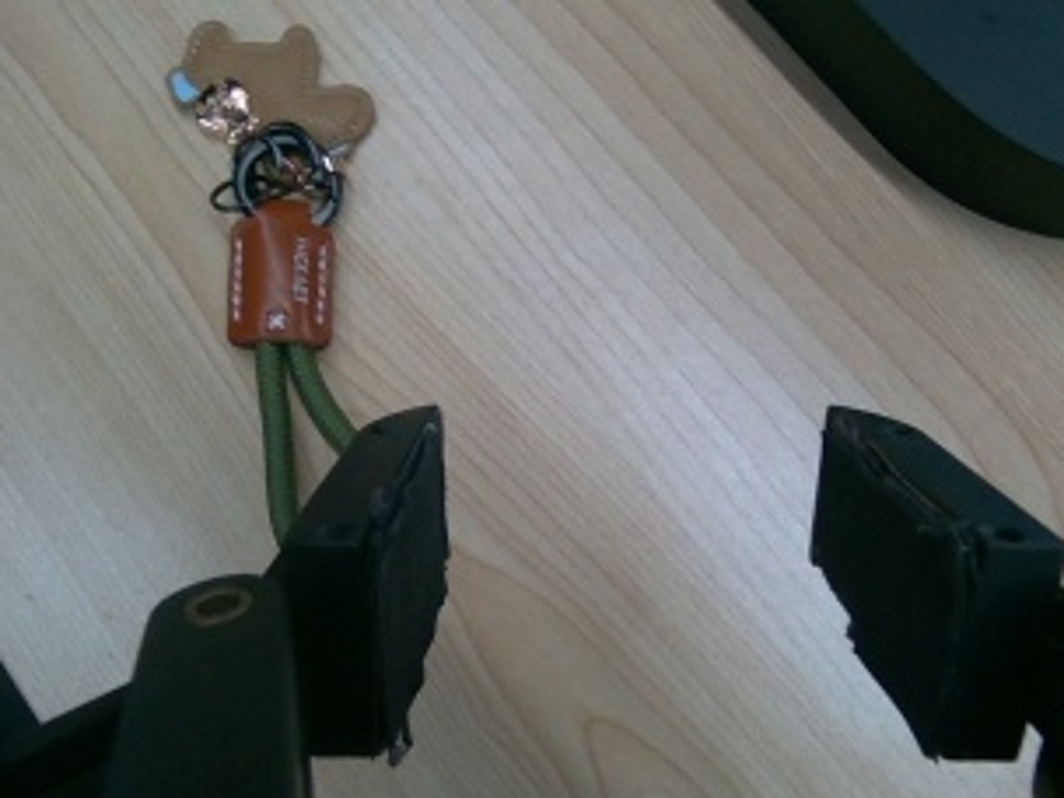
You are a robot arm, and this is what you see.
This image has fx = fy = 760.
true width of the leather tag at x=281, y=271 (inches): 0.9
